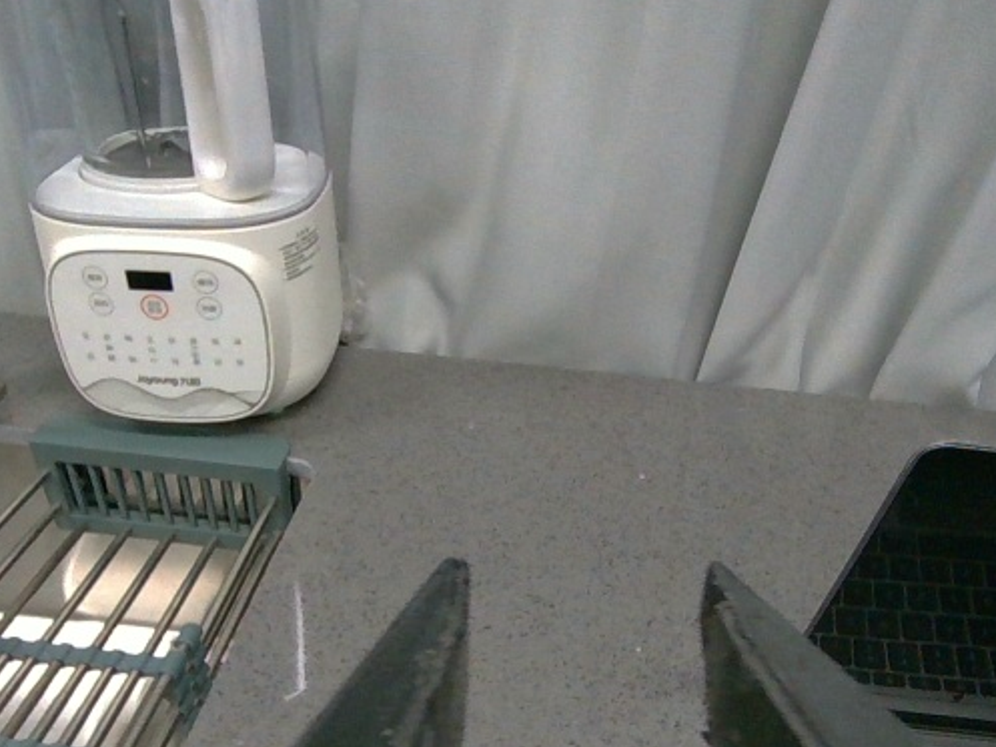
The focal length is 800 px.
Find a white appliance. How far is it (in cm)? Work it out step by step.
Location: (187, 237)
Endpoints: (33, 211), (322, 162)
Size in the image = sqrt((322 - 33)**2 + (211 - 162)**2) = 293 px
Actual size ~ 20.7 cm
Depth = focal length * actual size / size in the image = 800 * 20.7 / 293 = 56.5 cm
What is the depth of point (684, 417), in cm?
68.5
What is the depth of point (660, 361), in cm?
73.0
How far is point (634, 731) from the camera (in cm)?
42.0
